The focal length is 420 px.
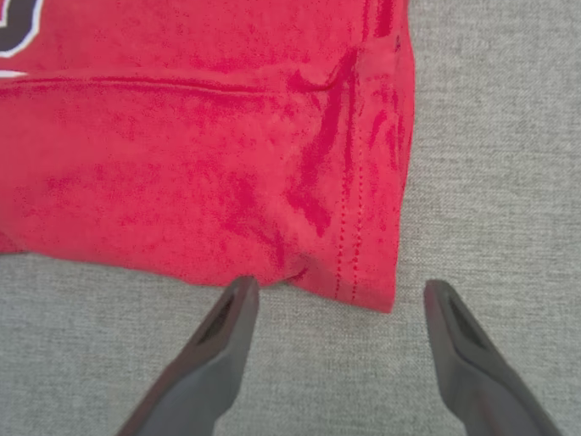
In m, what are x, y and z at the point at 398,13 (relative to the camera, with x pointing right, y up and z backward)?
(0.038, 0.071, -0.148)

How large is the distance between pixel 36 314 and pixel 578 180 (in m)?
0.20

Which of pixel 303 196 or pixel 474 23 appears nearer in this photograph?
pixel 303 196

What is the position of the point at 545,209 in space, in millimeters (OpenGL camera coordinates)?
(88, 3, -136)

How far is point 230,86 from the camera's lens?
14.9cm

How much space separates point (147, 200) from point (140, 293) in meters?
0.04

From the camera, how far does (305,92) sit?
14.8cm

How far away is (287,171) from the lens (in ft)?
0.45

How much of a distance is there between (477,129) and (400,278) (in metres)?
0.06

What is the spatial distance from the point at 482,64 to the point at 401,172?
2.05 inches

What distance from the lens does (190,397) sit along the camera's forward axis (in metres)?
0.07

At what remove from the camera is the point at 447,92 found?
0.15 m

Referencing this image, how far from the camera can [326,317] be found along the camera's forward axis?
0.14m

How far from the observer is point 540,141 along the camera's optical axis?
14.1cm

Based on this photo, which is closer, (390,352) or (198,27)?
(390,352)

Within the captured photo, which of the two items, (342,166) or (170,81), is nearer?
(342,166)

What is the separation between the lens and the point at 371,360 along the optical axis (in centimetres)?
13.7

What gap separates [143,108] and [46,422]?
120 mm

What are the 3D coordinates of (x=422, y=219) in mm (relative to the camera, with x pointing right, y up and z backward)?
(46, -1, -142)

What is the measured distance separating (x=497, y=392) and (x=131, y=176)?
4.97 inches

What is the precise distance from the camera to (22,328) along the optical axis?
0.16m
